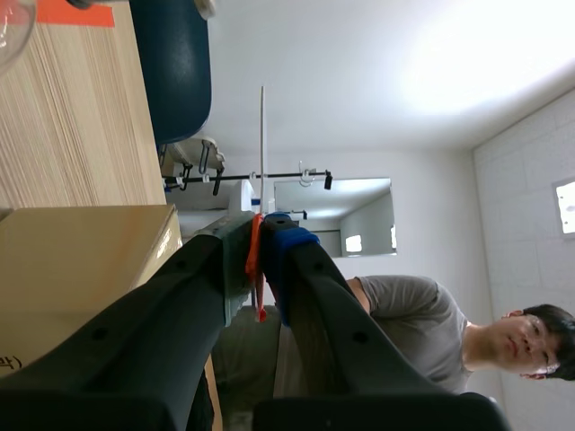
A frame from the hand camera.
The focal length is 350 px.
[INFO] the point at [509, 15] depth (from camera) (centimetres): 130
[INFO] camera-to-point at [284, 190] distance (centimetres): 289
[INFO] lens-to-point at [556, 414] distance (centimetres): 208
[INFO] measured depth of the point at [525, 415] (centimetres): 233
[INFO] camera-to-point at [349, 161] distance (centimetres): 274
